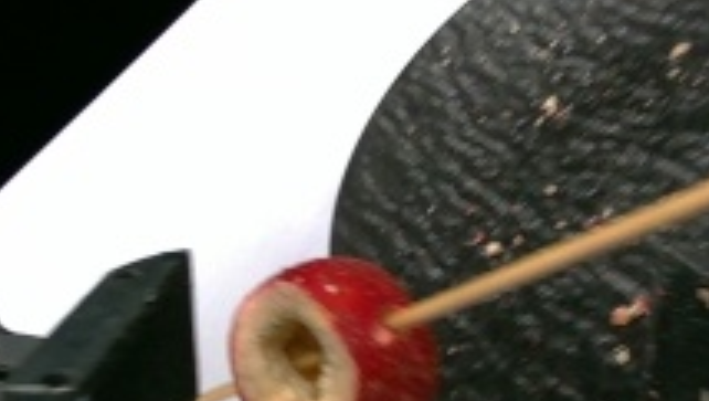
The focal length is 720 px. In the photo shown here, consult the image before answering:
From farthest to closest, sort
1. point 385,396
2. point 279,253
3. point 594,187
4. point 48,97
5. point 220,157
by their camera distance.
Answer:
point 48,97
point 220,157
point 279,253
point 594,187
point 385,396

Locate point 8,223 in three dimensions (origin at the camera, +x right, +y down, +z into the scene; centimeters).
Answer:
(-21.4, 1.5, 44.8)

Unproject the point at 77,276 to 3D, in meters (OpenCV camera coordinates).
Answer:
(-0.133, 0.037, 0.346)

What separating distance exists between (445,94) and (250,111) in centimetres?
14.5

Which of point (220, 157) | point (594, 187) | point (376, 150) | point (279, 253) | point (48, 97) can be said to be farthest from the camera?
point (48, 97)

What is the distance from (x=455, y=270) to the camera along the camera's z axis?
190 mm

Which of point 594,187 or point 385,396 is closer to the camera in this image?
point 385,396

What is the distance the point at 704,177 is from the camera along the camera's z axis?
0.558 feet

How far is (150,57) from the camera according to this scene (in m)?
0.494

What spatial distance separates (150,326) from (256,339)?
0.024m

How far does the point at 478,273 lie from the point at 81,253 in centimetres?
24.5

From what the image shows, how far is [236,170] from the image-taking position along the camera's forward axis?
1.069ft

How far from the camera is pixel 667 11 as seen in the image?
212mm

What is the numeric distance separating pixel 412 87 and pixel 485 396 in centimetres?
12.1

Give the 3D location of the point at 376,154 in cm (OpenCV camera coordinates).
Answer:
(0.7, -1.4, 23.2)

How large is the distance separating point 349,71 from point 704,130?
0.581 ft

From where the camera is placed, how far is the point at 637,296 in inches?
6.18

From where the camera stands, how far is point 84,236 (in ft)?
1.216

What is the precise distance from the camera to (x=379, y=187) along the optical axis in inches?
8.75

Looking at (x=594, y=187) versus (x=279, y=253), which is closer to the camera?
(x=594, y=187)

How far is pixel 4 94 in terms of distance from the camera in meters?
0.932

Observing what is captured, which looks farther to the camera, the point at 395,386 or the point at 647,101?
the point at 647,101

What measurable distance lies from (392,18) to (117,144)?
0.188 metres
